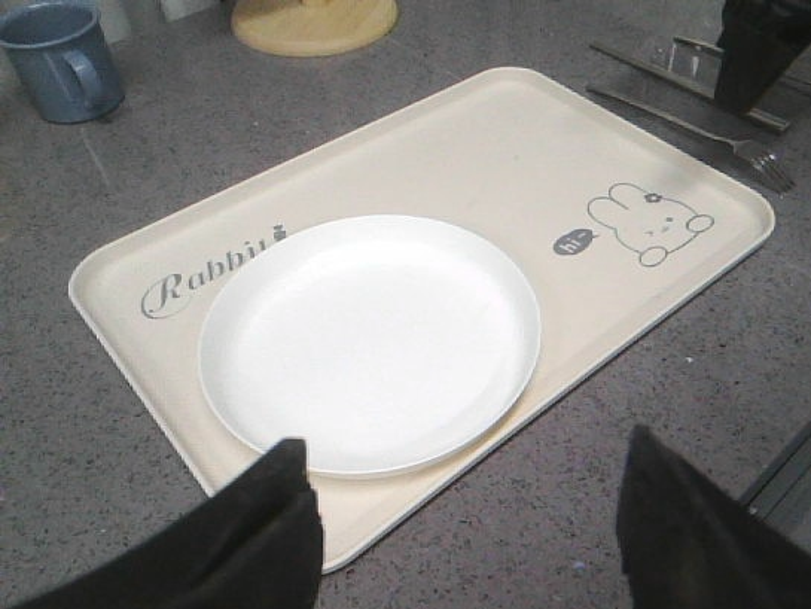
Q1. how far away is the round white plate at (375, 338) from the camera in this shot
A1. Roughly 41.1 centimeters.

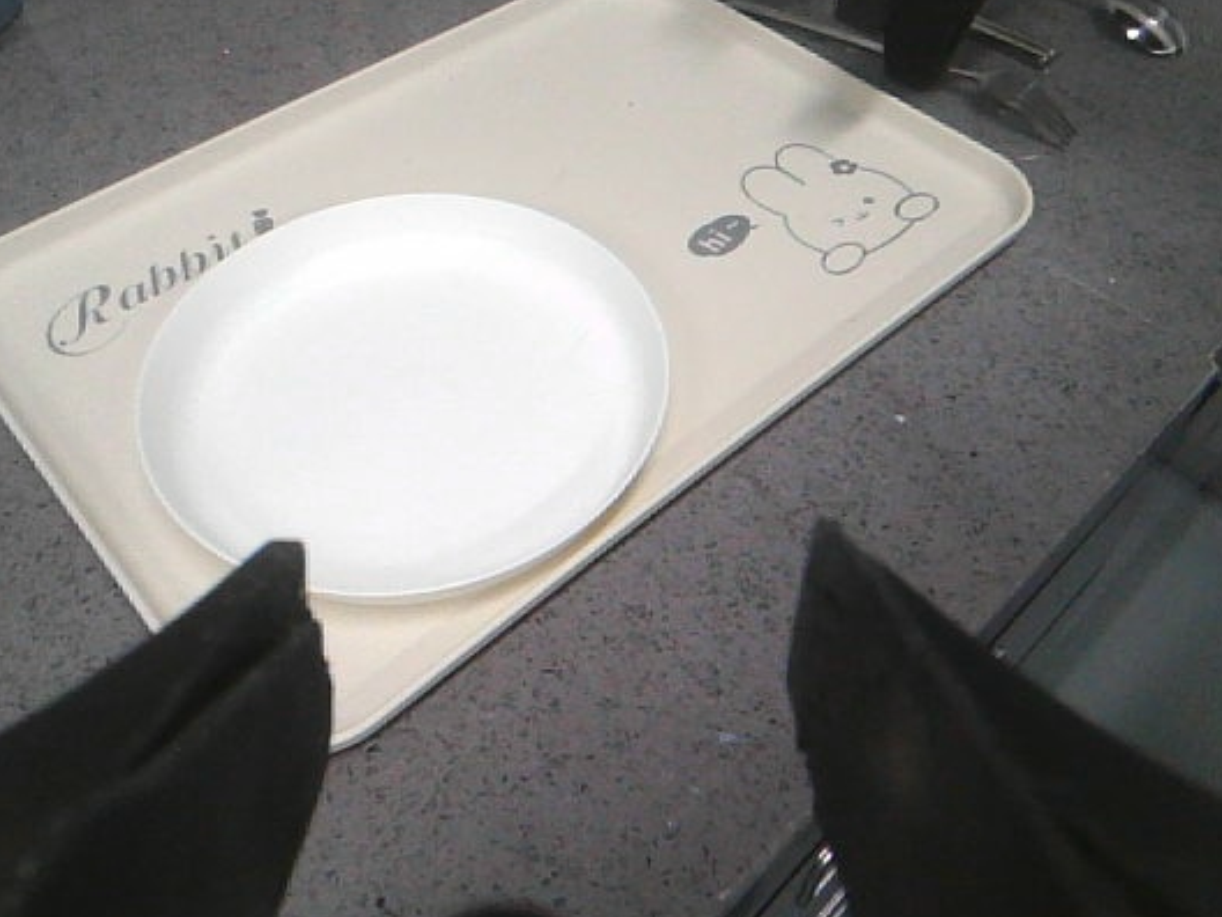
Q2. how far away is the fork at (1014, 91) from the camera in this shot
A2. Roughly 52.6 centimeters.

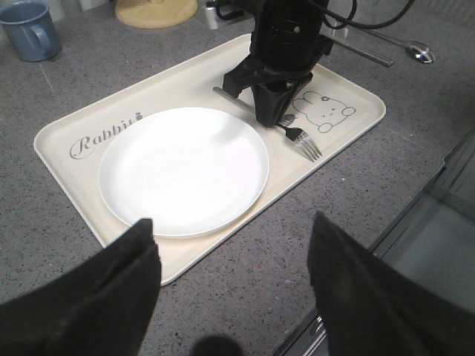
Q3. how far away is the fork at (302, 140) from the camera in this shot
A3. Roughly 42.3 centimeters.

